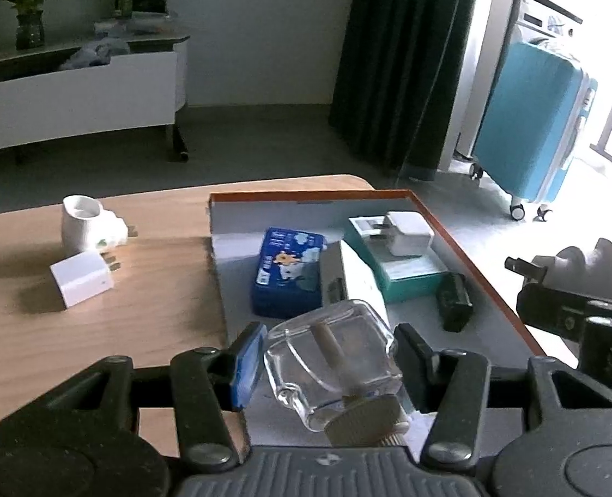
What's the distance to the spot at pixel (584, 125) from the camera position?
Answer: I'd say 110.6 cm.
How much distance separates the camera from the spot at pixel (250, 357)?
Answer: Maybe 12.1 cm.
Say the depth of the spot at pixel (125, 199).
Answer: Approximately 46.0 cm.
For this image, is the camera closer to the wooden desk at (34, 347) or not, when compared with the shallow orange-edged tray at (492, 335)?
Answer: Yes
Tell me the distance from the viewpoint to the spot at pixel (330, 169).
Answer: The spot at pixel (330, 169) sits about 143.2 cm away.
distance camera the spot at pixel (212, 115)
Answer: 162.3 cm, roughly.
Give me the depth of the spot at pixel (609, 176).
Answer: Its depth is about 194.8 cm.
